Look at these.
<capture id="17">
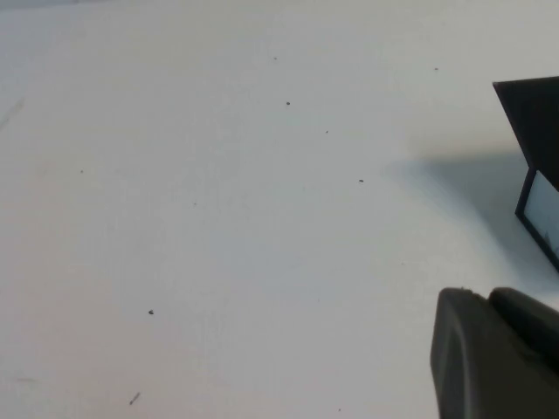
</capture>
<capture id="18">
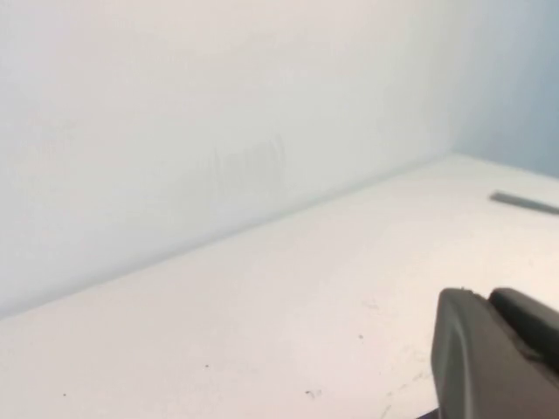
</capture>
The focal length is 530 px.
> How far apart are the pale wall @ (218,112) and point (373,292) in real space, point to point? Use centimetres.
about 31.4 centimeters
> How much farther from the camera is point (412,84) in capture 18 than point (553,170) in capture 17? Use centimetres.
56.9 centimeters
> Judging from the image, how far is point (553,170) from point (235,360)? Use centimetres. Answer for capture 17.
about 20.0 centimeters
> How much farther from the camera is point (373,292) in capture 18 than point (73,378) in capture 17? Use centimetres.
32.8 centimeters
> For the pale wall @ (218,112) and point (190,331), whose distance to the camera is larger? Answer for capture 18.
the pale wall @ (218,112)
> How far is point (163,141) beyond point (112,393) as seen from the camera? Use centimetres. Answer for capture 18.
about 14.0 centimeters
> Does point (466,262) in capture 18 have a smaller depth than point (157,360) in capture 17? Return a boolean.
false
